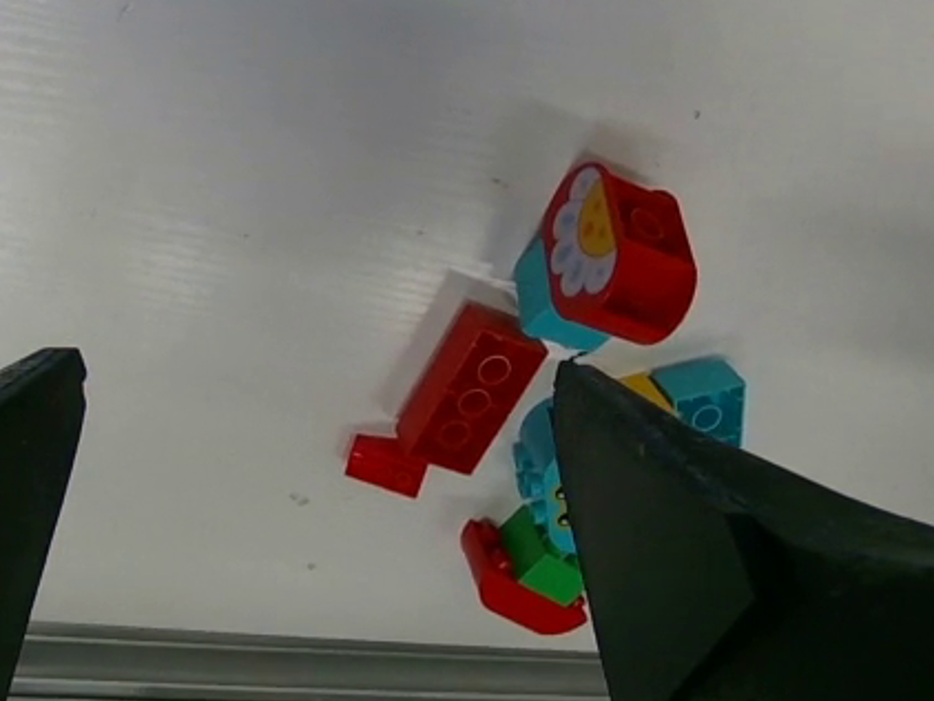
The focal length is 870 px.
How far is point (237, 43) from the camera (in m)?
0.284
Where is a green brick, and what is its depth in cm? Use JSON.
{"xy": [552, 573], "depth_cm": 37.4}
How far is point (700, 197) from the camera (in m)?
0.336
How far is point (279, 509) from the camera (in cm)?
37.5
